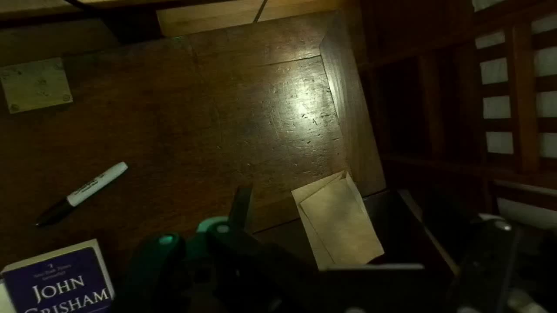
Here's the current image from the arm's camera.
1. Is the marker at pixel x=92, y=188 less than 100 centimetres from the camera? Write 1 for yes and 0 for no.
1
2. is the wooden bed railing at pixel x=520, y=126 further away than 60 centimetres from cam
Write 1 for yes and 0 for no.
1
3. Check whether the distance from the camera to the desk at pixel x=187, y=126 is below 26 centimetres. Write 1 for yes and 0 for no.
0
4. Please compare the spot at x=474, y=222 and the dark blue paperback at pixel x=59, y=282 and say which is nearer to the camera.
the spot at x=474, y=222
5. how far away is the spot at x=82, y=268 from the camera in this shot
Answer in centimetres. Roughly is fine. Spell it out.
forty-two centimetres
6. Need the closer of the spot at x=249, y=248 and the spot at x=105, y=97 to the camera.
the spot at x=249, y=248
